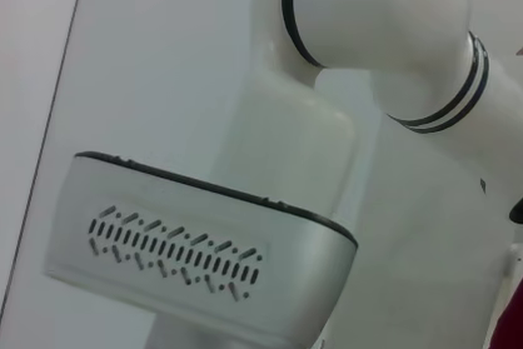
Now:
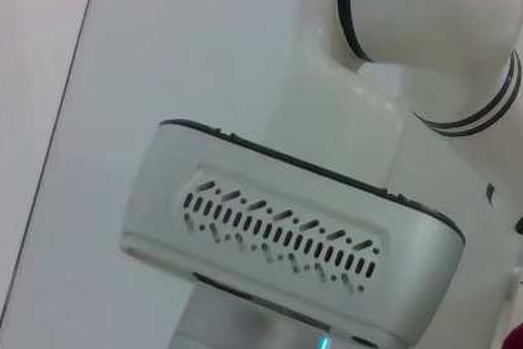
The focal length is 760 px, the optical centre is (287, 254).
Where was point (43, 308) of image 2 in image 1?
[41, 302]
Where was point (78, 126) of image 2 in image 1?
[70, 121]
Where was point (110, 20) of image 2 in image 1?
[100, 12]
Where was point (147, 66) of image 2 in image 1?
[137, 59]
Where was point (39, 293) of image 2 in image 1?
[37, 287]
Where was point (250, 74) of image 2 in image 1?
[242, 64]
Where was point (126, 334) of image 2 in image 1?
[125, 326]
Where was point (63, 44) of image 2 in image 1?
[52, 38]
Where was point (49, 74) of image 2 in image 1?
[40, 69]
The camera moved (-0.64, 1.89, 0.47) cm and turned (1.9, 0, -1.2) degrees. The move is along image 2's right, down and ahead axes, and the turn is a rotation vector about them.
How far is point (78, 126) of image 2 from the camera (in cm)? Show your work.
In image 1: (70, 121)
Lens distortion: small
With the camera's turn undone = (70, 121) rotated by (-1.9, 0, 1.2) degrees = (74, 142)
Parallax in y = 142 − 126 = 16 px
Pixels from centre = 142 − 254 = -112 px
Depth = (focal length × move down − pixels from centre × move ahead) / parallax = (760 × 1.89 − (-112) × 0.47) / 16 = (1436.4 − (-52.64)) / 16 = 1489.04 / 16 = 93.1 cm
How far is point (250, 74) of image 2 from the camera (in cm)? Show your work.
In image 1: (242, 64)
Lens distortion: small
With the camera's turn undone = (242, 64) rotated by (-1.9, 0, 1.2) degrees = (246, 90)
Parallax in y = 90 − 74 = 16 px
Pixels from centre = 90 − 254 = -164 px
Depth = (focal length × move down − pixels from centre × move ahead) / parallax = (760 × 1.89 − (-164) × 0.47) / 16 = (1436.4 − (-77.08)) / 16 = 1513.48 / 16 = 94.6 cm
